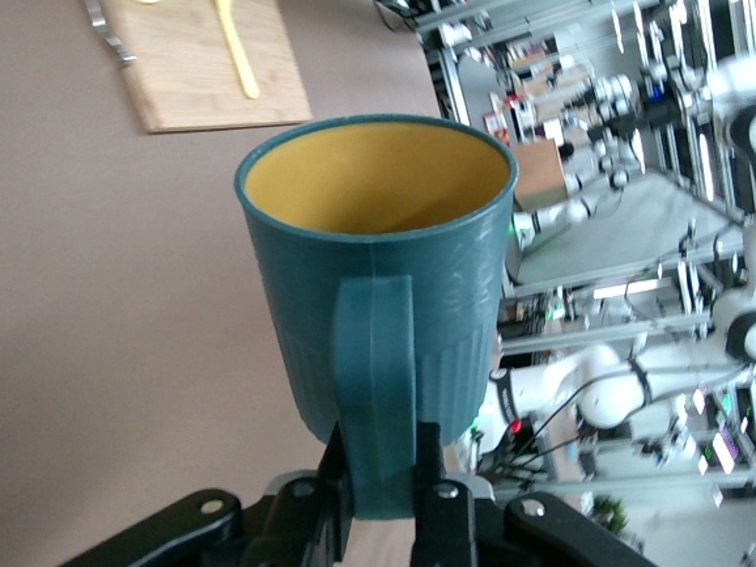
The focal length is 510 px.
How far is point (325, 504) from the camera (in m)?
0.12
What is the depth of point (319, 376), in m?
0.14
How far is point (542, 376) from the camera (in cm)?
117.5
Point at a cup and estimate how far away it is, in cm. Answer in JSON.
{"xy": [378, 214], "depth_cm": 18.3}
